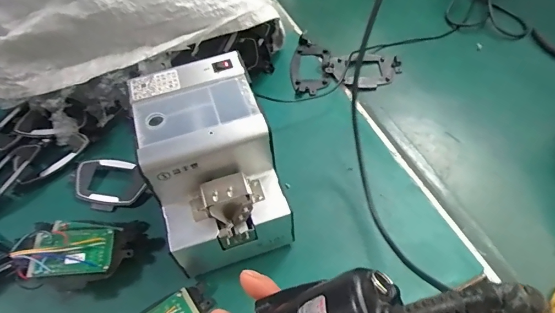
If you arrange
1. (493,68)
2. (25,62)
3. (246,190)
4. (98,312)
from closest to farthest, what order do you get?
(246,190), (98,312), (25,62), (493,68)

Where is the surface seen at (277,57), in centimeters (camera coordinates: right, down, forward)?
(0.0, -16.1, 64.1)

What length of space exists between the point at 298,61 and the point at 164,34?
0.717 feet

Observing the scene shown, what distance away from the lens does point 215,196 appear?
379mm

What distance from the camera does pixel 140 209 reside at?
0.496 metres

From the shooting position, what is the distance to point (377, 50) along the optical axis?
63.0cm

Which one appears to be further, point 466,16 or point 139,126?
point 466,16

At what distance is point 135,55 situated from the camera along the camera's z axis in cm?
50.8

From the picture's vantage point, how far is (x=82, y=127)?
1.834 feet

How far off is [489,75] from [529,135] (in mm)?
117

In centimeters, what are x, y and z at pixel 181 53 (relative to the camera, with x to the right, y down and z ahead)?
(-12.4, -13.3, 51.1)

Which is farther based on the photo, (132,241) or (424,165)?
(424,165)

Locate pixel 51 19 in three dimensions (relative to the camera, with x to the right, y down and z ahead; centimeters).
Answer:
(-26.9, -16.4, 47.1)

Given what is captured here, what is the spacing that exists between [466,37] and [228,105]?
476 millimetres

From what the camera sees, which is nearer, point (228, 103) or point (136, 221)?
point (228, 103)

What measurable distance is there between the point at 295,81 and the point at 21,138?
407 mm

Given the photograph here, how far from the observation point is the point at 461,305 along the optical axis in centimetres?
14.5

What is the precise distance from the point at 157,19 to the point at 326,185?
0.298 meters

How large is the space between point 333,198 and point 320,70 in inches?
8.74

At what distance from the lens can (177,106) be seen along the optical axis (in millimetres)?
392

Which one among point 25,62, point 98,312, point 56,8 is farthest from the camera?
point 25,62

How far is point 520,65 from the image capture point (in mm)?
623

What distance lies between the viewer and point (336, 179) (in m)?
0.507
